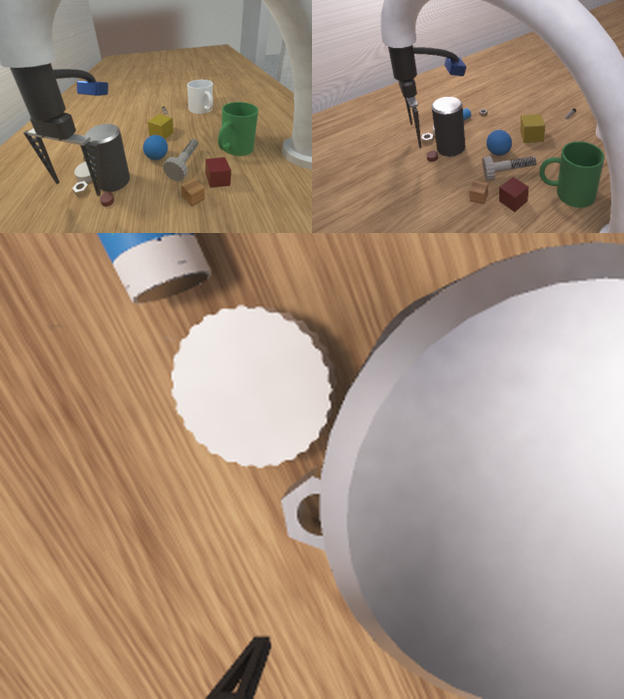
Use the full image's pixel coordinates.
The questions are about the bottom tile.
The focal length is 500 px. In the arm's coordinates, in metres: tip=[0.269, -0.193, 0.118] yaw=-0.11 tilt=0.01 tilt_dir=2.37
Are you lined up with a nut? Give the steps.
Nut: pixel (302, 516)
Going straight down, the gripper lands at: (404, 568)
Gap right in the picture ≈ -0.038 m
Gap up in the picture ≈ 0.027 m
Picture right, in the arm's axes = (cos(yaw), sin(yaw)) = (cos(-0.11), sin(-0.11)) = (0.994, -0.110)
Picture up, in the arm's axes = (-sin(yaw), cos(yaw)) = (0.110, 0.994)
Move = gap right × picture right + gap up × picture up = -0.038 × (0.994, -0.110) + 0.027 × (0.110, 0.994) = (-0.035, 0.031) m
Target = tip + move = (0.269, -0.193) + (-0.035, 0.031) = (0.234, -0.162) m
Length of the move = √((-0.035)² + 0.031²) = 0.047 m
Lined up (within 0.02 m)? 0.047 ≥ 0.02, so no
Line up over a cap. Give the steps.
Cap: pixel (253, 385)
Going straight down, the gripper lands at: (404, 568)
Gap right in the picture ≈ -0.049 m
Gap up in the picture ≈ 0.077 m
Picture right, in the arm's axes = (cos(yaw), sin(yaw)) = (cos(-0.11), sin(-0.11)) = (0.994, -0.110)
Picture up, in the arm's axes = (-sin(yaw), cos(yaw)) = (0.110, 0.994)
Move = gap right × picture right + gap up × picture up = -0.049 × (0.994, -0.110) + 0.077 × (0.110, 0.994) = (-0.040, 0.082) m
Target = tip + move = (0.269, -0.193) + (-0.040, 0.082) = (0.229, -0.111) m
Length of the move = √((-0.040)² + 0.082²) = 0.091 m
Lined up already (within 0.02 m)? 0.091 ≥ 0.02, so no
